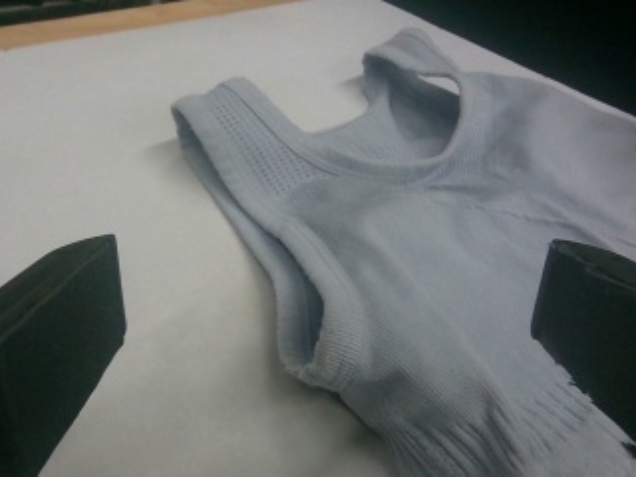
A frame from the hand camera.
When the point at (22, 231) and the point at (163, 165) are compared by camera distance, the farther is the point at (163, 165).
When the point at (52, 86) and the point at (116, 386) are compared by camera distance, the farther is the point at (52, 86).
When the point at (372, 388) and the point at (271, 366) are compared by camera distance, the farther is the point at (271, 366).
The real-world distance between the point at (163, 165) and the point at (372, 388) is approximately 7 in.
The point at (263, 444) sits 6 in from the camera.
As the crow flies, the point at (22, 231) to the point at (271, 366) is 5 in.
